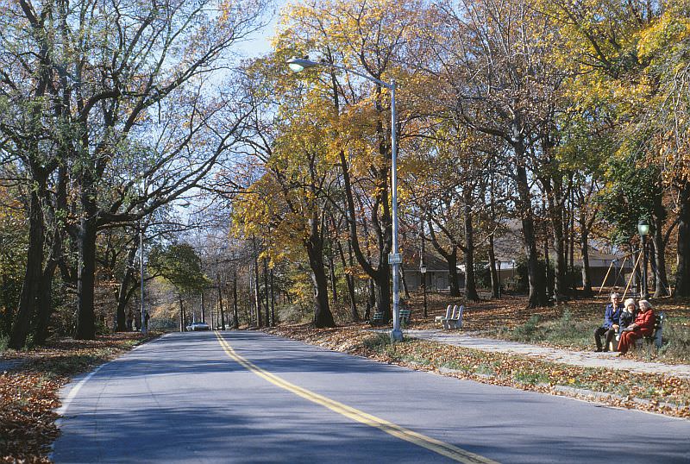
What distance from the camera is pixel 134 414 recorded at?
9.48 meters

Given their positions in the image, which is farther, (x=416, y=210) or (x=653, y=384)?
(x=416, y=210)

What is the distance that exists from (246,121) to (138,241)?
2164 centimetres

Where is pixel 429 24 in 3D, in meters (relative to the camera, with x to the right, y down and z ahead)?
(3.47, -8.56, 27.12)

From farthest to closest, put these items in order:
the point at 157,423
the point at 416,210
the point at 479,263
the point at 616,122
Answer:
the point at 479,263 → the point at 416,210 → the point at 616,122 → the point at 157,423

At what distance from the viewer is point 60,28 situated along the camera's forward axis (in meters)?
19.5

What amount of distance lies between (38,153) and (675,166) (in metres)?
17.3

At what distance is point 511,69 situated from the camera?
24.9 metres

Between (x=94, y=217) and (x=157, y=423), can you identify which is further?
(x=94, y=217)

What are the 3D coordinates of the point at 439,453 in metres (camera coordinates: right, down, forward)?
(0.94, 2.20, 6.54)

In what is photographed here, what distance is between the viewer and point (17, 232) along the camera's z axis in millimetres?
32188

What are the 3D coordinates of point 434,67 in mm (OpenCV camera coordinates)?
(3875, -7133, 28547)

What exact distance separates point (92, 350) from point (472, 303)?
22.6m

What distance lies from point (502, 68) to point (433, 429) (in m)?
20.6

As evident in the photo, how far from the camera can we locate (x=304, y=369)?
15406 mm

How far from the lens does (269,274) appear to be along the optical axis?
63.9 meters

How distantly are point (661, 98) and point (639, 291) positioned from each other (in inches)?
988

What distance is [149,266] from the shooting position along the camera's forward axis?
176 feet

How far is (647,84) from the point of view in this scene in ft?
63.0

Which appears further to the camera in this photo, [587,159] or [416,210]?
[416,210]

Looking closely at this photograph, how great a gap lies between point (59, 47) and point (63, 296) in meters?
22.1

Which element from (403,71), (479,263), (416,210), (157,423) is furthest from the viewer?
(479,263)

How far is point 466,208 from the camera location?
27047 mm
